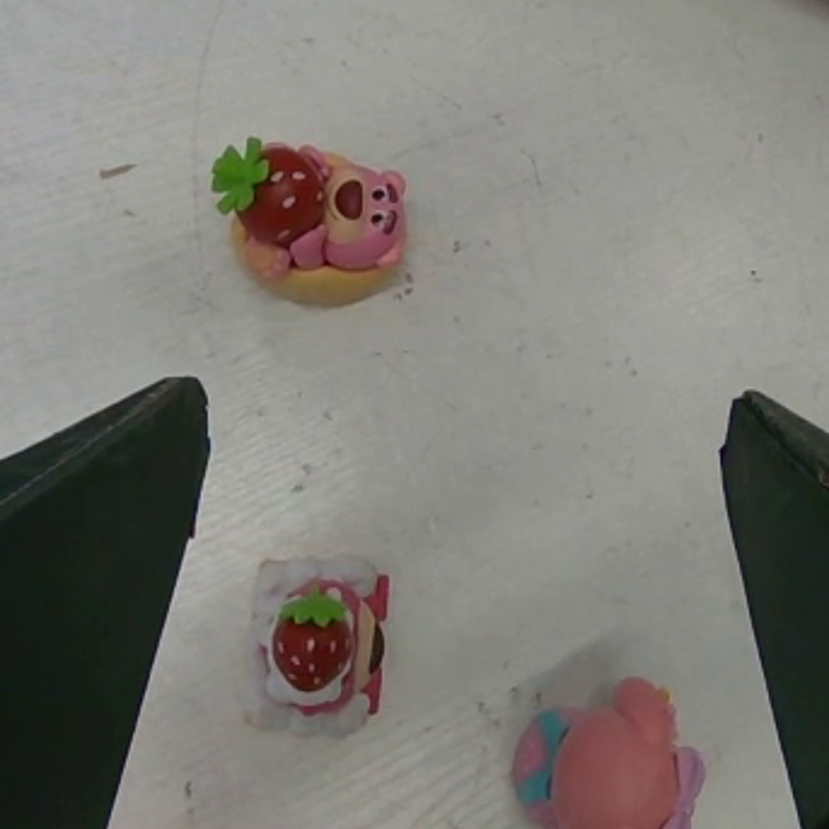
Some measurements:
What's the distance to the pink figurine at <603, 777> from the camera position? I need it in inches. 10.7 inches
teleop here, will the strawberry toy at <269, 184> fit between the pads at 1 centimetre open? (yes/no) No
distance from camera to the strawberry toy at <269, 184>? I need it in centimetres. 30.0 centimetres
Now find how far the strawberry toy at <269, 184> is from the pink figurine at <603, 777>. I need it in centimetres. 20.3 centimetres
